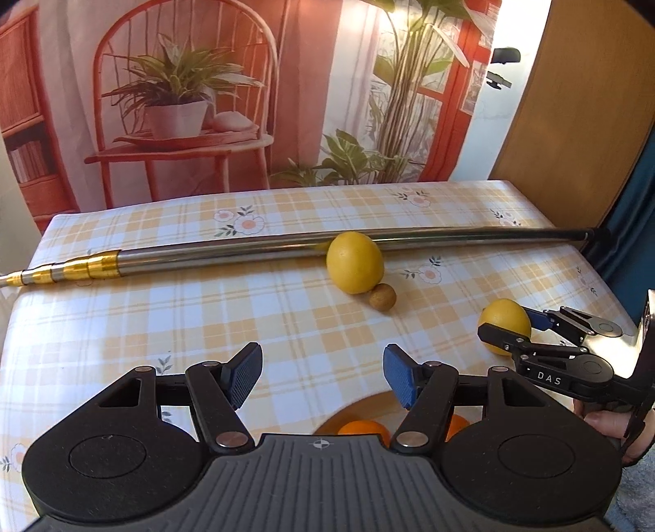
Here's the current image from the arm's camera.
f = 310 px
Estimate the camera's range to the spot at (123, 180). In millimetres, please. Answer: 613
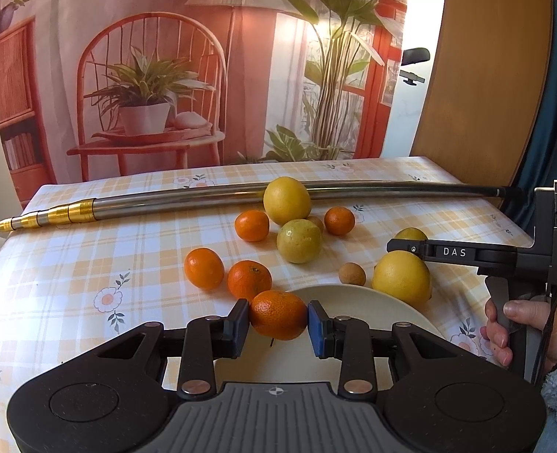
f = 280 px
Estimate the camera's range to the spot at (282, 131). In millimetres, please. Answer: 756
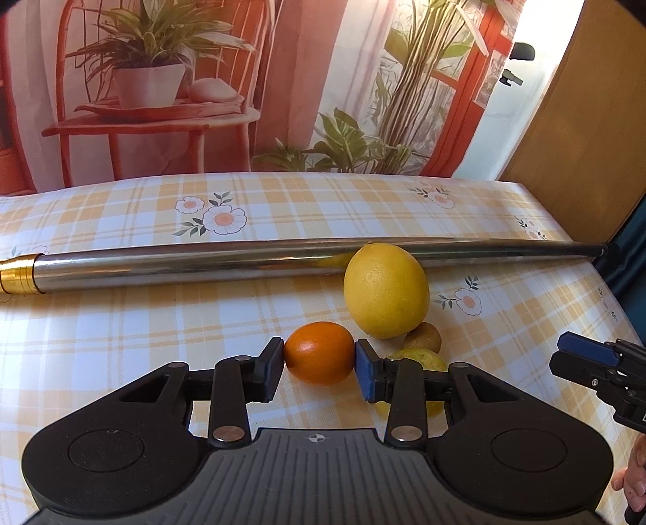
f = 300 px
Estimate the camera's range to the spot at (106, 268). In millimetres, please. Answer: 167
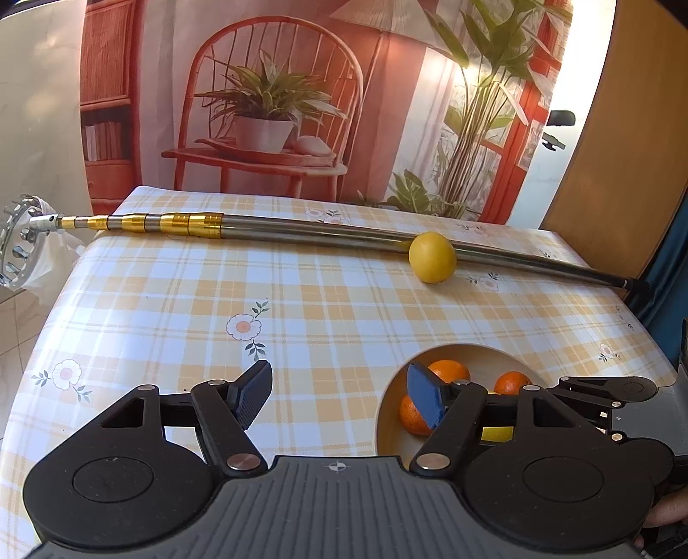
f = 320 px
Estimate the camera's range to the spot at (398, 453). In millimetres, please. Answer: 202
